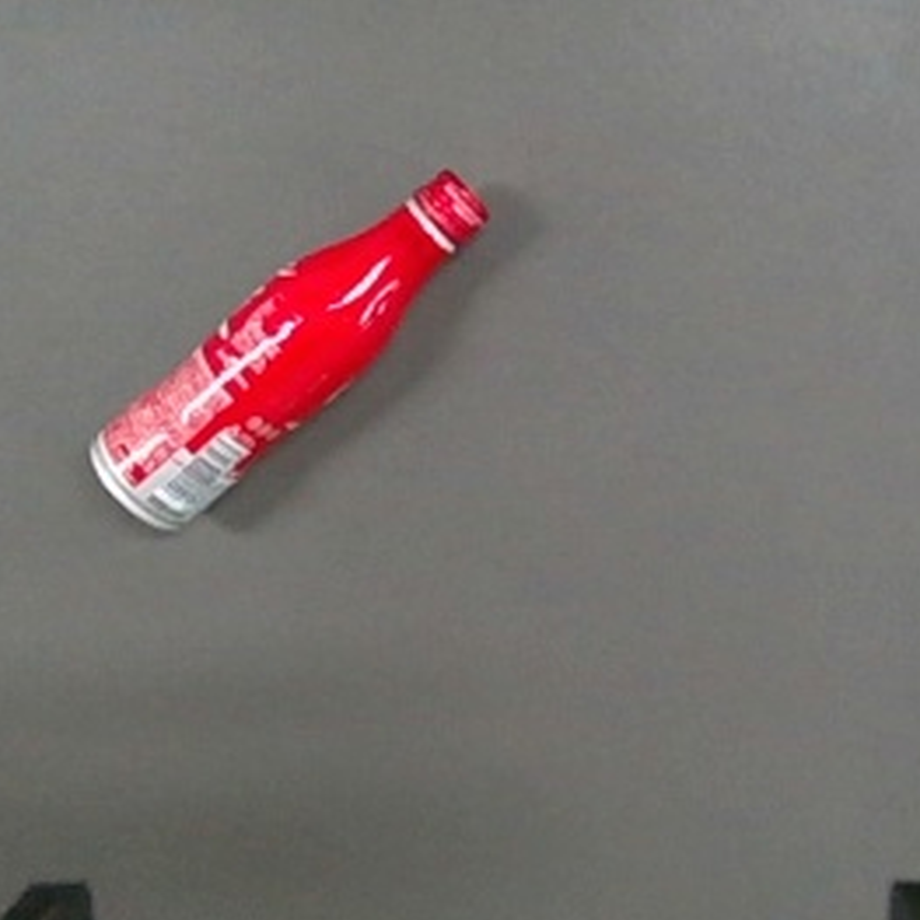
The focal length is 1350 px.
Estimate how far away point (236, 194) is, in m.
0.574
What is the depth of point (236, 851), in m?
0.608
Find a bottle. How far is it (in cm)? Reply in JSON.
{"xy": [323, 320], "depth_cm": 52.6}
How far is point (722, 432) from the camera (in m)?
0.580
